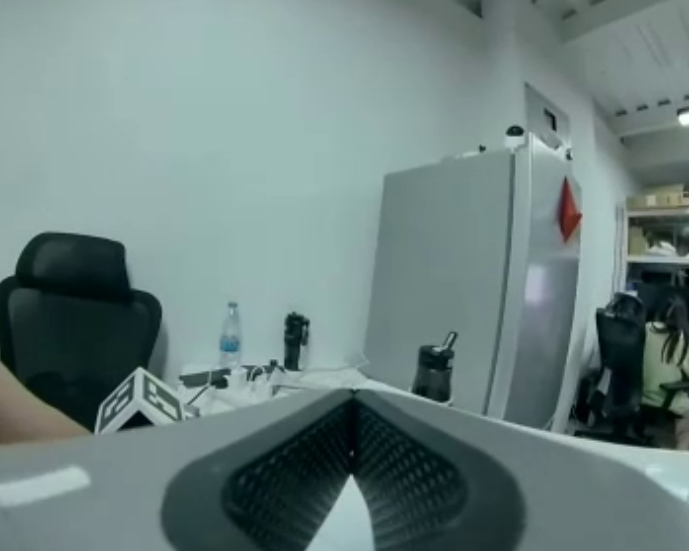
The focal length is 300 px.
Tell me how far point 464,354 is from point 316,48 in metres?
1.21

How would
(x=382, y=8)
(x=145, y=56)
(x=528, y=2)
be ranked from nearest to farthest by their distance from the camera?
(x=145, y=56)
(x=382, y=8)
(x=528, y=2)

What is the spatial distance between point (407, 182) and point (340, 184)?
0.27 metres

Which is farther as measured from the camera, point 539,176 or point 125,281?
point 125,281

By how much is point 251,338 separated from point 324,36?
47.42 inches

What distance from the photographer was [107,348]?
74.8 centimetres

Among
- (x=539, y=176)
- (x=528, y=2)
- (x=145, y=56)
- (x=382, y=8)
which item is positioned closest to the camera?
(x=539, y=176)

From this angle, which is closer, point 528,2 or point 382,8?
point 382,8

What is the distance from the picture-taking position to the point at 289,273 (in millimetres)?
1046

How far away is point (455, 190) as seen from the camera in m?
0.79

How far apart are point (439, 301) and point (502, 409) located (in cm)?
32.9

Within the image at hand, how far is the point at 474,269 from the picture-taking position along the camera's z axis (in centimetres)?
72.7

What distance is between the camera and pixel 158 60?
2.531 feet

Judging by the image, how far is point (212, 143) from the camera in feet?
2.92

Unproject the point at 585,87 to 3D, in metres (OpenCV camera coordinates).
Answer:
(1.686, -1.276, 1.468)

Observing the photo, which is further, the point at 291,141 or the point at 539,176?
the point at 291,141

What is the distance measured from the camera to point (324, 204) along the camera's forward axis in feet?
3.51

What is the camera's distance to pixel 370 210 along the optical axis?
1.15m

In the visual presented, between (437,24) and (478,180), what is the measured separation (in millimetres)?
1148

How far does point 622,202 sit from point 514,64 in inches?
82.74

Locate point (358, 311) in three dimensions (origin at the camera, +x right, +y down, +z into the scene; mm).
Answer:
(53, 140, 1169)

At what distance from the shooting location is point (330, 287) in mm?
1114

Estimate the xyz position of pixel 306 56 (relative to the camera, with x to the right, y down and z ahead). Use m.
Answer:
(-0.155, -0.840, 0.969)
